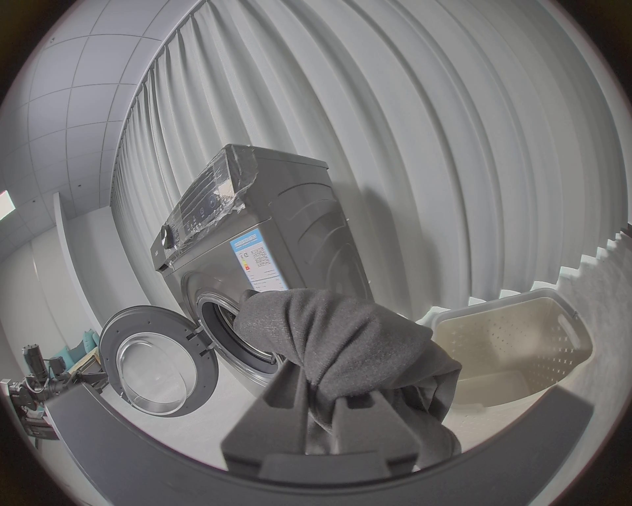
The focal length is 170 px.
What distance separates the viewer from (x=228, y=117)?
72.0cm

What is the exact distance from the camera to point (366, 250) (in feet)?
2.498

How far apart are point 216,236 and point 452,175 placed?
29.79 inches

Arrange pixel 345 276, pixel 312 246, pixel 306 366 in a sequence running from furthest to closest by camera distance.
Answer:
pixel 345 276 → pixel 312 246 → pixel 306 366

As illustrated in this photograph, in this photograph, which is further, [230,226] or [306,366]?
[230,226]

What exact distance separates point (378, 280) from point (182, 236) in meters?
0.783

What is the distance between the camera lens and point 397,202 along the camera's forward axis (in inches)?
24.59

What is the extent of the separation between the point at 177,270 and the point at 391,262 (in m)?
0.802

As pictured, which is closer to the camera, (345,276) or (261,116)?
(345,276)

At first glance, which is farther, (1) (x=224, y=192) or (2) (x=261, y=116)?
(2) (x=261, y=116)

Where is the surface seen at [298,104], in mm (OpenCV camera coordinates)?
(-78, -624, 580)

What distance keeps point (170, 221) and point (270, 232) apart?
303 mm

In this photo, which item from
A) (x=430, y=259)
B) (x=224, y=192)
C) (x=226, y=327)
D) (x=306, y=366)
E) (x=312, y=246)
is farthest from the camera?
(x=430, y=259)

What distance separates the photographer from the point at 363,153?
23.48 inches

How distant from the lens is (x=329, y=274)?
1.174ft

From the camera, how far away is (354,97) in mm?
507

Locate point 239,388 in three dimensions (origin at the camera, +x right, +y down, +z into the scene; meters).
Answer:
(-0.439, 0.773, 0.765)

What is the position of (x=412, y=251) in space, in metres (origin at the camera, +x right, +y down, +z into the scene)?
(0.413, -0.003, 0.679)

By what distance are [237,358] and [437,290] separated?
2.989 ft

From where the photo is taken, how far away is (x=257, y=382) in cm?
50.5

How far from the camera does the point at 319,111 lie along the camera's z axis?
23.66 inches

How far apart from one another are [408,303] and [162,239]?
973 mm

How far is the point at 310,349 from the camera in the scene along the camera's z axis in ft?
0.213
